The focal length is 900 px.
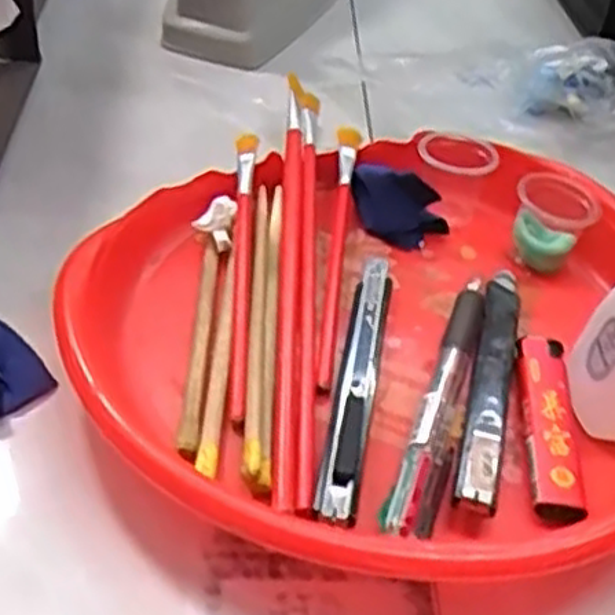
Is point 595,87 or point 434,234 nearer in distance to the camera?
point 434,234

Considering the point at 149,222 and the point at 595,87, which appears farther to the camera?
the point at 595,87

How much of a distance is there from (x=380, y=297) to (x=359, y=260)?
0.03 meters

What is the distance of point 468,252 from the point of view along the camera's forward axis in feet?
1.39

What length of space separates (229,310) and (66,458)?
8.7cm

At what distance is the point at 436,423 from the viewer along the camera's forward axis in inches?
13.04

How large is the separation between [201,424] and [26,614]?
0.279 feet

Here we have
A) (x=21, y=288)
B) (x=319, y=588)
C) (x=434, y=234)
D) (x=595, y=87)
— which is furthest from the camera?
(x=595, y=87)

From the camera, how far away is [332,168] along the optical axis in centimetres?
45.2

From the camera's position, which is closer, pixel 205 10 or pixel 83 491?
pixel 83 491

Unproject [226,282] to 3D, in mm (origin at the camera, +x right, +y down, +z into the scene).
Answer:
(-34, -11, 383)

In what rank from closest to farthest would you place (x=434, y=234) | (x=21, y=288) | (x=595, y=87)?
1. (x=21, y=288)
2. (x=434, y=234)
3. (x=595, y=87)

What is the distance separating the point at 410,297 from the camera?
0.39m

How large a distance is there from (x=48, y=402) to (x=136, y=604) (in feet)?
0.29

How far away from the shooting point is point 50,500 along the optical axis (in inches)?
12.50

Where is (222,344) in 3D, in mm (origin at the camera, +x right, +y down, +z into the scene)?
(-34, 15, 362)

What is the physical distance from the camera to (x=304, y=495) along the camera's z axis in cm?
31.6

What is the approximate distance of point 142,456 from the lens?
0.962 feet

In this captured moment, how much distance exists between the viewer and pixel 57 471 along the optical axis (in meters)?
0.33

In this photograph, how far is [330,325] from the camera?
0.38m

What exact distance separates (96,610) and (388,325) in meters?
0.16

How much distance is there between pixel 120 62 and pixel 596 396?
13.93 inches

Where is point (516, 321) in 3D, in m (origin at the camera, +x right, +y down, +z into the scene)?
(0.088, 0.006, 0.383)
